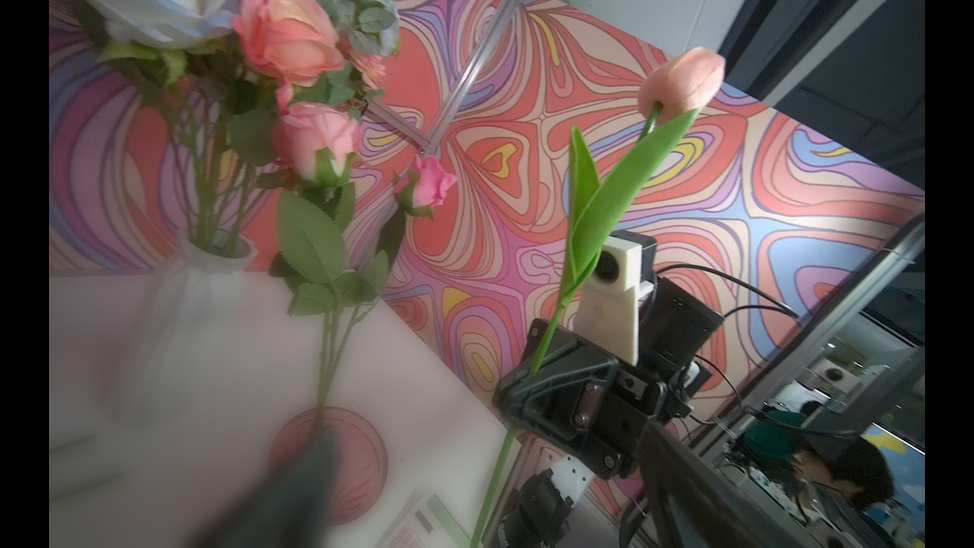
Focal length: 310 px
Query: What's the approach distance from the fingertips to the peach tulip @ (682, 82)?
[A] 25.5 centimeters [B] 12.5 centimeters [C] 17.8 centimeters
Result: [B] 12.5 centimeters
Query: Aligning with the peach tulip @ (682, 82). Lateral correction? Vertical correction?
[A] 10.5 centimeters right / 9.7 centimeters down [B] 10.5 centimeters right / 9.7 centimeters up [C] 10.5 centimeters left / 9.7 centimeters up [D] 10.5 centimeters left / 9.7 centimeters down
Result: [B] 10.5 centimeters right / 9.7 centimeters up
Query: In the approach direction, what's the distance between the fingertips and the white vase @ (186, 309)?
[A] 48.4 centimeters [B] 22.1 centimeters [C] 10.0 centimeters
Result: [B] 22.1 centimeters
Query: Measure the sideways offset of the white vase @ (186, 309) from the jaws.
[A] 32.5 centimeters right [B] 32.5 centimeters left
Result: [B] 32.5 centimeters left
